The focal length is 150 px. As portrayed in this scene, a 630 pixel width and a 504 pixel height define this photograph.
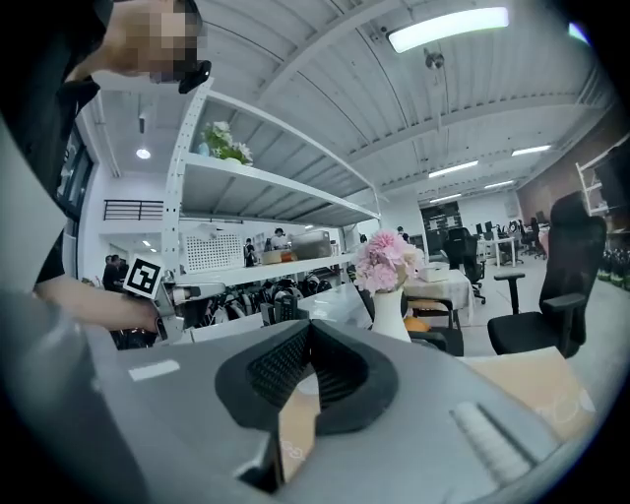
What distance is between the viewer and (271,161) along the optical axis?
1.12m

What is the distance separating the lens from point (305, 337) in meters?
0.10

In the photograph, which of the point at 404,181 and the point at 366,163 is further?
the point at 404,181

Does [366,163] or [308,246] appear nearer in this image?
[308,246]

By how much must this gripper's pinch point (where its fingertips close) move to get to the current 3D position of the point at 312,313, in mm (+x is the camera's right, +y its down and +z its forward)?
(21, 450, 950)

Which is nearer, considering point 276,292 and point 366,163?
point 276,292

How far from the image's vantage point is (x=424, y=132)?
1625 millimetres

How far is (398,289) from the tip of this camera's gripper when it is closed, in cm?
20.1

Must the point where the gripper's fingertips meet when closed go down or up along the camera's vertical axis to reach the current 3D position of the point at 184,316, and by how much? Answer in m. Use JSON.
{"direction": "down", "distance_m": 0.084}

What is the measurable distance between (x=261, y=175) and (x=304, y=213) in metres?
0.72

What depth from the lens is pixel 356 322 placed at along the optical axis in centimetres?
96.2

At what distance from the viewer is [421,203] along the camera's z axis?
3.95 meters

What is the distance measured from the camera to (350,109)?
1558 millimetres

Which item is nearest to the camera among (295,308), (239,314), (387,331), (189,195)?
(387,331)

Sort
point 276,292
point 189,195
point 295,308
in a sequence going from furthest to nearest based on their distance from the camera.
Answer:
point 276,292 → point 189,195 → point 295,308

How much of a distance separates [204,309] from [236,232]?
0.60 m

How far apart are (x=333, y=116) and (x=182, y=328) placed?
8.267 feet

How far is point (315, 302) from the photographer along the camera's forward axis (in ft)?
4.33

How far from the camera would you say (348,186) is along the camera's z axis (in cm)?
174.5

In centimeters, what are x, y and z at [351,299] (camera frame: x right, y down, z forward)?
(37.4, 48.4, 127.9)

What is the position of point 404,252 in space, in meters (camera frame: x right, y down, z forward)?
(0.147, 0.010, 0.211)

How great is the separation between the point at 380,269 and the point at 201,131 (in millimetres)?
1135

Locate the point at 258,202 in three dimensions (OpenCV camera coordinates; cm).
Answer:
(-34.2, -29.0, 92.7)

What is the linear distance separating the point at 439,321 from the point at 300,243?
1583 millimetres

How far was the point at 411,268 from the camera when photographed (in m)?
0.21

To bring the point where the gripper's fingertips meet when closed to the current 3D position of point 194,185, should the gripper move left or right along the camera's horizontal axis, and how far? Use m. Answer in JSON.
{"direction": "left", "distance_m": 0.532}

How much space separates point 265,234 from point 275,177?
13.183 ft
